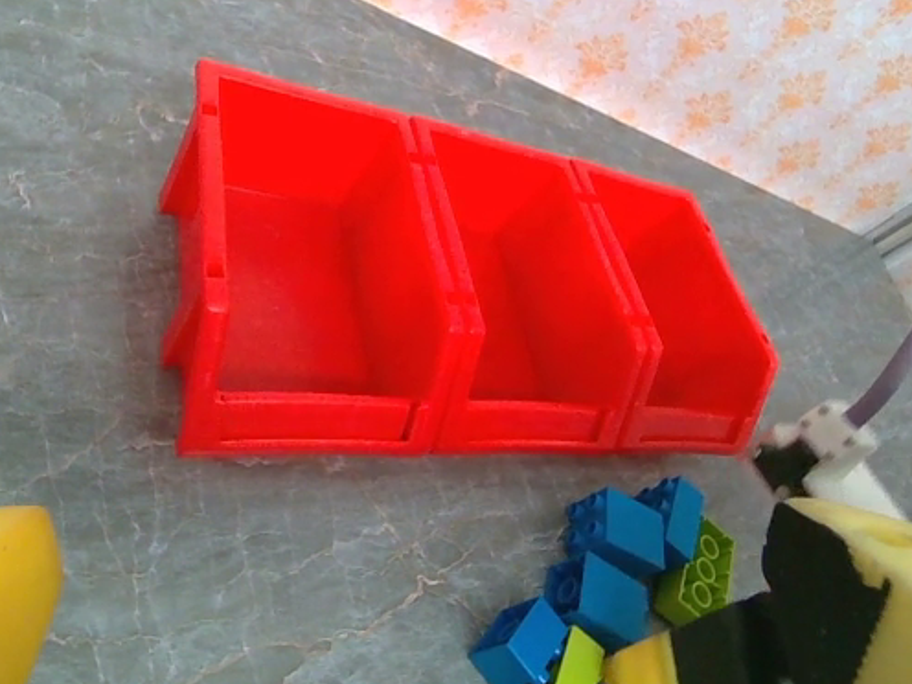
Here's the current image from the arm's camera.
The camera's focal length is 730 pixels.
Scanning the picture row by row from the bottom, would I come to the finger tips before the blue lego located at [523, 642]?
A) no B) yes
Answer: A
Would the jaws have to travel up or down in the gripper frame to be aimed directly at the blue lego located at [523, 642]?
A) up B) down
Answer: B
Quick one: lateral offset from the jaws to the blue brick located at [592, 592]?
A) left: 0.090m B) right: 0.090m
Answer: B
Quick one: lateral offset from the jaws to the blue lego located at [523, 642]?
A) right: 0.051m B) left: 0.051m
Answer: A
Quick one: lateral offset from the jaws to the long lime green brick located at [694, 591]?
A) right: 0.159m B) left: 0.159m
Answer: A
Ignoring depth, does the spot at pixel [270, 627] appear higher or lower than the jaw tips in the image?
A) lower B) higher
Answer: A
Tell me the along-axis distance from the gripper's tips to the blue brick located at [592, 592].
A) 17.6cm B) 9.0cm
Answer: A
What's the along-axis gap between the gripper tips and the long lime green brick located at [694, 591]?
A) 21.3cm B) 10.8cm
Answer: A
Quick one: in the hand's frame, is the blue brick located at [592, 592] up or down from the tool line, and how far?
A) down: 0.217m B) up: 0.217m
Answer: A
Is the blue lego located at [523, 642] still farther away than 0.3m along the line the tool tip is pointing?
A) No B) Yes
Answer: A
